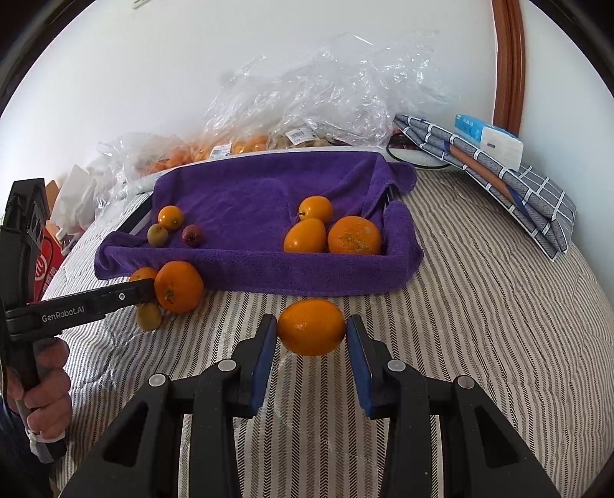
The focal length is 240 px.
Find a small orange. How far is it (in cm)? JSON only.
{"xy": [312, 325], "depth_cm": 11.1}
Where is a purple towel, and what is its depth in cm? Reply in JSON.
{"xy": [244, 203], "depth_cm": 28.1}
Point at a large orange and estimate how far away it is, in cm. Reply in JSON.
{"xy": [177, 284], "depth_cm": 16.2}
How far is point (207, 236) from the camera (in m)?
0.242
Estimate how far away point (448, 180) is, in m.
0.302
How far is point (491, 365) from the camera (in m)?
0.118
